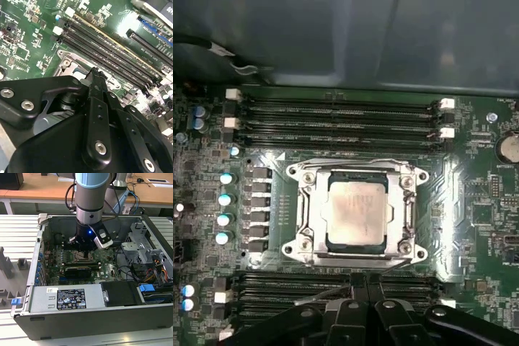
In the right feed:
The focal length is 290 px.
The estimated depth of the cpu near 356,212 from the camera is 7.8 inches.
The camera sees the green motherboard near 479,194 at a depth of 8.2 inches.
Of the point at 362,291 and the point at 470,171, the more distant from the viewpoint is the point at 470,171.
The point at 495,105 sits 8.4 inches from the camera.
